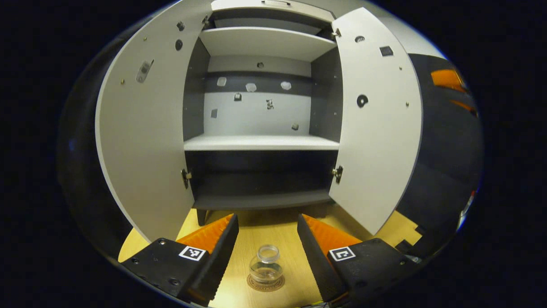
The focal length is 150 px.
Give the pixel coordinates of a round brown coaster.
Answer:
[266,284]

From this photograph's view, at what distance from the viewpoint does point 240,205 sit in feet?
1.170

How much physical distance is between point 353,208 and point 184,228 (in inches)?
20.23

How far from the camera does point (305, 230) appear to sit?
11.5 cm

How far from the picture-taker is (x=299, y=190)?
445mm

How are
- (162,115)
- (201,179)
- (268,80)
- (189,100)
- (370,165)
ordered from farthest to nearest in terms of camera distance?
(268,80) → (201,179) → (189,100) → (370,165) → (162,115)

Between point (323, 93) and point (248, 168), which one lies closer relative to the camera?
point (323, 93)

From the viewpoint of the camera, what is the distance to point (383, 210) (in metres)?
0.210

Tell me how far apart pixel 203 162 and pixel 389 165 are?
60.7cm

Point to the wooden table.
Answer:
[255,233]

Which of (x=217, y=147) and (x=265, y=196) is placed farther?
(x=265, y=196)

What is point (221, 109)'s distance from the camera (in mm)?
551

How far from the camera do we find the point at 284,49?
445mm

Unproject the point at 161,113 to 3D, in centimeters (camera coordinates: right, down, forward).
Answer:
(-20.6, -8.6, 19.4)

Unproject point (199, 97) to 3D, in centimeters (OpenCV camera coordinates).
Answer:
(-28.0, -24.7, 45.8)

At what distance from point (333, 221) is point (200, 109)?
2.266ft

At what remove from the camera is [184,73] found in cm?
25.6

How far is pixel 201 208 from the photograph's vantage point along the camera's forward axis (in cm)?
33.0

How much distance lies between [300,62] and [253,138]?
0.491 metres
